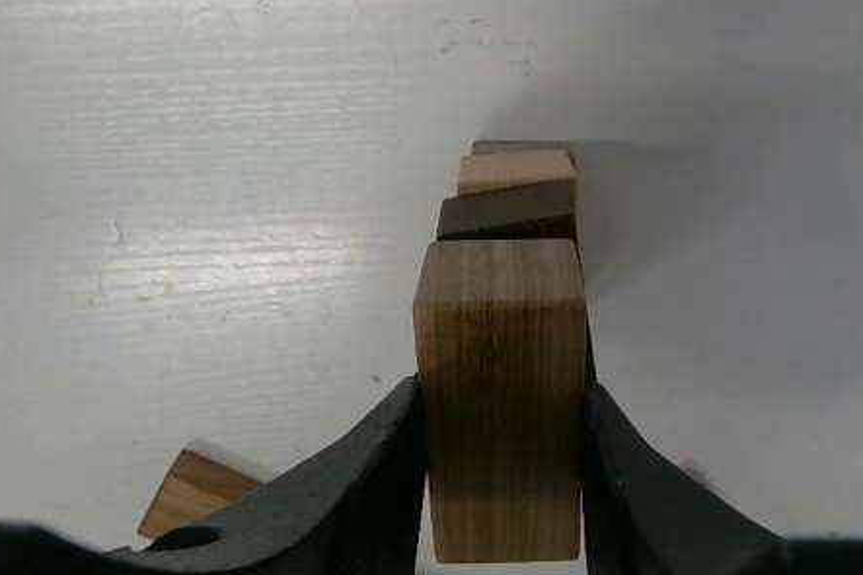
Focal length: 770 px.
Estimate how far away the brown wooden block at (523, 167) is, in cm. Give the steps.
Actual size ≈ 2.9 cm
Edges: (458, 175), (569, 163)
Size in pixels = √((569 - 458)² + (175 - 163)²) = 112 px
Distance = focal length · actual size / size in pixels = 770 · 2.9 / 112 = 19.9 cm
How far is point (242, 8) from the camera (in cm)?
20.9
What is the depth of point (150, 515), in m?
0.26
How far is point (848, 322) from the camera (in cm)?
25.8
